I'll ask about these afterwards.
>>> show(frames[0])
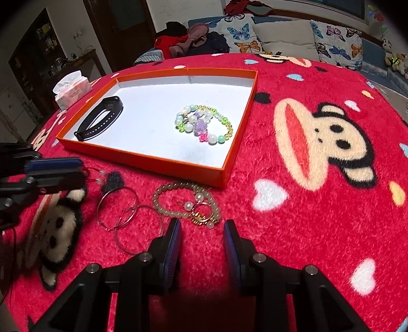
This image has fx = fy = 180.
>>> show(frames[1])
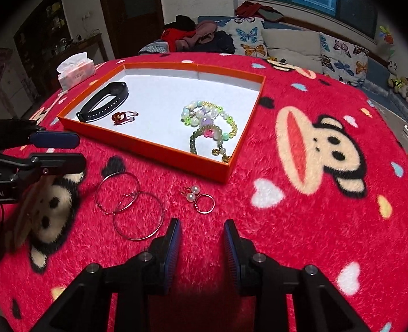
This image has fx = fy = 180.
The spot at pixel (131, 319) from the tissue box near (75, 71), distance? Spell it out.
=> fifty-nine centimetres
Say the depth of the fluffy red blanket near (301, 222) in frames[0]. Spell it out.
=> twelve centimetres
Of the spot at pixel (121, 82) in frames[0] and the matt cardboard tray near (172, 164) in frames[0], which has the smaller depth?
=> the matt cardboard tray near (172, 164) in frames[0]
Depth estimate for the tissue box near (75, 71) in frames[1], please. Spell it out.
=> thirty-seven centimetres
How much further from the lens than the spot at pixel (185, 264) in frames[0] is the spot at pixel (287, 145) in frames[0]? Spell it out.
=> six centimetres
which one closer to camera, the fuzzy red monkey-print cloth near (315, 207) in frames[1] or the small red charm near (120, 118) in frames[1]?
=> the fuzzy red monkey-print cloth
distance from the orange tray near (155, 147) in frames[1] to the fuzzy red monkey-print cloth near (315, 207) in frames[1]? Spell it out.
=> sixteen centimetres
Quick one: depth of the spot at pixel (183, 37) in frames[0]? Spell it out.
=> one hundred twenty-three centimetres
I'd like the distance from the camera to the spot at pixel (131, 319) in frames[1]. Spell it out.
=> four centimetres
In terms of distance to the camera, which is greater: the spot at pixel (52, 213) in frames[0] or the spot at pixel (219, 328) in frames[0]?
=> the spot at pixel (52, 213) in frames[0]
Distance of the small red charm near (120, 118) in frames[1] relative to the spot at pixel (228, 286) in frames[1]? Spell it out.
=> twenty-five centimetres
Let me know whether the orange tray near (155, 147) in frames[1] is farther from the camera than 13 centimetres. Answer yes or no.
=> yes
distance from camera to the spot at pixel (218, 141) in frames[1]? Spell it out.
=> twenty centimetres
